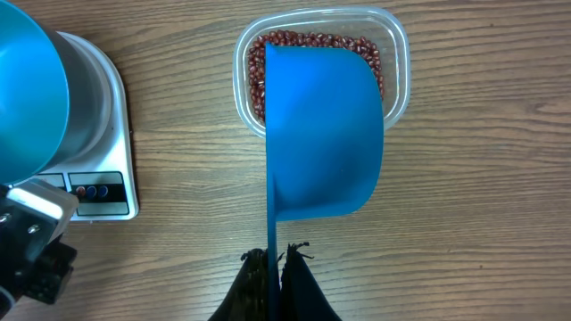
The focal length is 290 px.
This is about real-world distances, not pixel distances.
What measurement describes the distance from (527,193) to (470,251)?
9.3 centimetres

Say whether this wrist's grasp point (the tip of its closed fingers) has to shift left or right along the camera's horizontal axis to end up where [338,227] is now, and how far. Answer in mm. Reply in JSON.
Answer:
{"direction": "right", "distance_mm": 68}

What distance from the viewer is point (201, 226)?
0.362m

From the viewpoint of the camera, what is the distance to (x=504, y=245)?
0.343 metres

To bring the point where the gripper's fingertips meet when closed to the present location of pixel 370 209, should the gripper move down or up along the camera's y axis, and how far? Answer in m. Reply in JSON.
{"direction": "down", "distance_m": 0.026}

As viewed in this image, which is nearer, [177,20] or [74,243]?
[177,20]

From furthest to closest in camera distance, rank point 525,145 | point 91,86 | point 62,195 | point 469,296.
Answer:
1. point 469,296
2. point 525,145
3. point 91,86
4. point 62,195

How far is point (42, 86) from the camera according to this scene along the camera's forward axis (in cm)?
31.2

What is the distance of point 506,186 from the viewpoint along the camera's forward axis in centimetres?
33.5

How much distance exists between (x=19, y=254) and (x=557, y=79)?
0.551 metres

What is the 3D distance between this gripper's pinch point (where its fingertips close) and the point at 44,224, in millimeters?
232

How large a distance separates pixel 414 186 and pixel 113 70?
0.373 m

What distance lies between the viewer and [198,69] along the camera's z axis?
13.39 inches

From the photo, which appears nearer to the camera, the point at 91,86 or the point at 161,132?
the point at 91,86

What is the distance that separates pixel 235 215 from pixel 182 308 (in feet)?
0.480

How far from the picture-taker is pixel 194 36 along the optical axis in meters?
0.336

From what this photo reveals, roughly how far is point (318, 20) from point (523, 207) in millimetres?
318

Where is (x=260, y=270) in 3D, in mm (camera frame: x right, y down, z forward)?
(-6, 29, 75)

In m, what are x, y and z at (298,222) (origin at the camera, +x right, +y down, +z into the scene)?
(0.019, 0.078, 0.355)

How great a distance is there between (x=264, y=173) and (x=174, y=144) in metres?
0.116

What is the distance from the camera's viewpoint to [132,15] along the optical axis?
337 millimetres

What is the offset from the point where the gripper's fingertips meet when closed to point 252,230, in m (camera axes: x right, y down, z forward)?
(-0.038, 0.054, 0.265)

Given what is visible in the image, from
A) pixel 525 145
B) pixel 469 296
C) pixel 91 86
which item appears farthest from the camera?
pixel 469 296

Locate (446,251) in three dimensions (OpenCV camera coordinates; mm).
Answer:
(198, 112, 348)

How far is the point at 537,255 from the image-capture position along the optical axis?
0.342 m

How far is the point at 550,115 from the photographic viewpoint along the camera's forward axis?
324mm
